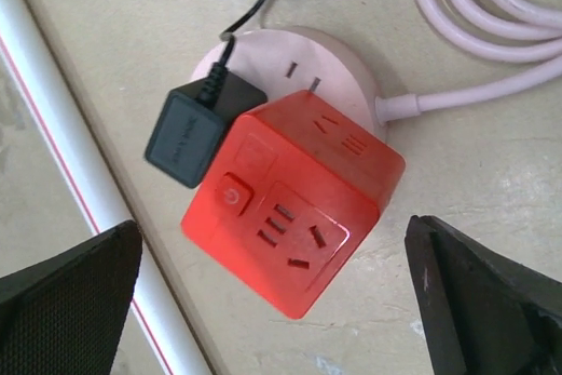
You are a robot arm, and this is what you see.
Q: If you cropped rows off the top of the photo one at a time, which of the red cube socket at pixel (303, 175) or the black plug at pixel (205, 105) would disappear first?
A: The black plug
Q: A horizontal scan of the image sees the red cube socket at pixel (303, 175) before the black plug at pixel (205, 105). At which edge, left or right, does the scan finish?
A: Left
Q: Working left-to-right across the frame, which of the red cube socket at pixel (303, 175) and the black plug at pixel (205, 105) gets handled last, the black plug at pixel (205, 105) or the red cube socket at pixel (303, 175)?
A: The red cube socket
